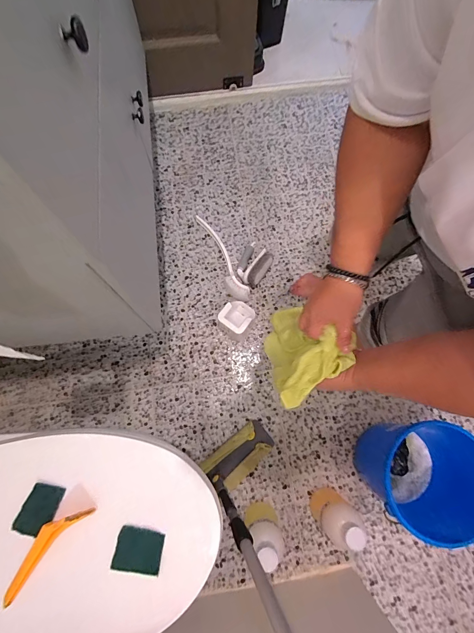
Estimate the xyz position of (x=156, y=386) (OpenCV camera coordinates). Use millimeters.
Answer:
(-264, 227, 962)

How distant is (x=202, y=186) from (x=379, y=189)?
96.2 cm

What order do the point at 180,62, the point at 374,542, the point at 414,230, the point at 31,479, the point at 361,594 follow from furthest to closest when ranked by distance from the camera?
the point at 180,62 → the point at 374,542 → the point at 361,594 → the point at 31,479 → the point at 414,230

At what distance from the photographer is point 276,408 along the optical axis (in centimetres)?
94.4

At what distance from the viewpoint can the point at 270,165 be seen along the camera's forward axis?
1.164m

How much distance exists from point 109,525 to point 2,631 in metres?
0.180

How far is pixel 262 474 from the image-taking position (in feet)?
2.919

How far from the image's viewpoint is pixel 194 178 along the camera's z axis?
45.41 inches

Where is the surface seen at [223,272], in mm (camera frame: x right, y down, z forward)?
(-50, -156, 1058)

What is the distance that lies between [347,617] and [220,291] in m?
0.937

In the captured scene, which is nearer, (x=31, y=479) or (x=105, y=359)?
(x=31, y=479)

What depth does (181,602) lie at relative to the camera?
1.476 ft

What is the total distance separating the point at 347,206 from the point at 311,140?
107.3 cm

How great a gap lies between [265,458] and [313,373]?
597 millimetres

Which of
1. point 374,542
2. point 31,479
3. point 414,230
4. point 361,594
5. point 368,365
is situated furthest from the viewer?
point 374,542

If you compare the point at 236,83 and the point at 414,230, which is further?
the point at 236,83

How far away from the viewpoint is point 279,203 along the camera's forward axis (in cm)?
112.1

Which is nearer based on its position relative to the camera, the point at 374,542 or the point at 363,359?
the point at 363,359

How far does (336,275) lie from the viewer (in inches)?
14.57

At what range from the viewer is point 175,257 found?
1.079 m

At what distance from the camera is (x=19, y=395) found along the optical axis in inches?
37.31

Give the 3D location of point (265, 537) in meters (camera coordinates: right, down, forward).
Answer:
(0.066, 0.512, 0.683)

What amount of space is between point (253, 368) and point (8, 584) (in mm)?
704
